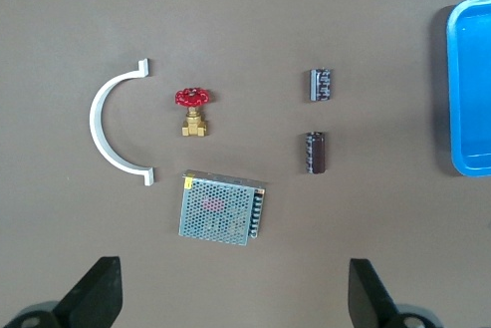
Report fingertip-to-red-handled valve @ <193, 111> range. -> Something like 0.448 metres.
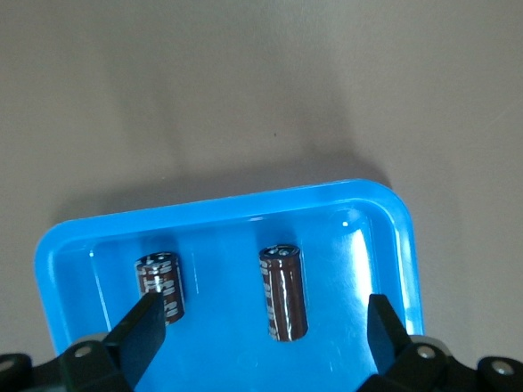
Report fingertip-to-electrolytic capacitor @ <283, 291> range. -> Something like 0.071 metres.
